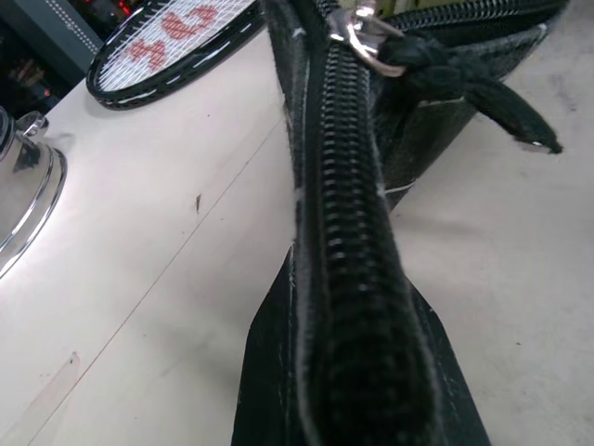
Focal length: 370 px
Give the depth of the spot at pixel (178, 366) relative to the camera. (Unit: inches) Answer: 7.0 inches or so.
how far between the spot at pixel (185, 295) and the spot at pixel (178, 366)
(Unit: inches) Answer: I'd say 1.5 inches.
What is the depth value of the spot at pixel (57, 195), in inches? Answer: Its depth is about 12.7 inches.
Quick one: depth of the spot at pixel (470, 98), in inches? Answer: It's 2.4 inches away.
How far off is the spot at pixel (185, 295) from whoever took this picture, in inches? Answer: It's roughly 8.0 inches from the lens.
